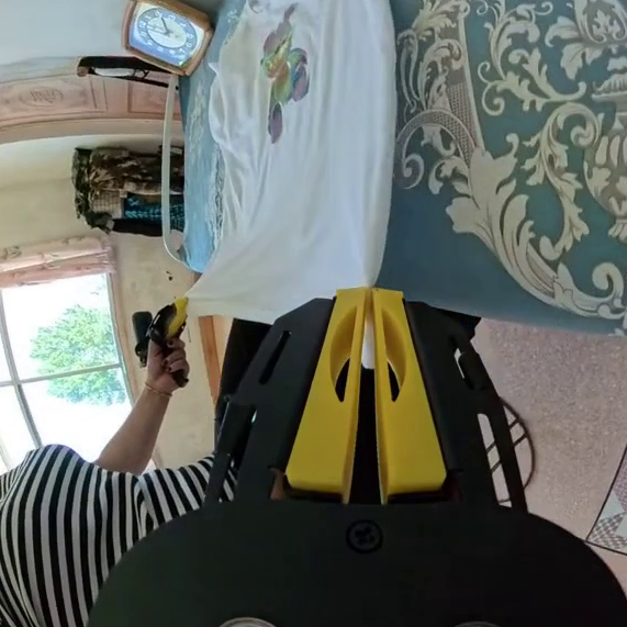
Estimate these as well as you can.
Given the point at (193, 249) and the point at (530, 365), return the one farther from the camera. I'd go with the point at (193, 249).
Please report the distance between the lens and the point at (204, 336). That's 3610mm.
Determine whether the point at (255, 490) is located at a distance greater than 46mm from the camera. yes
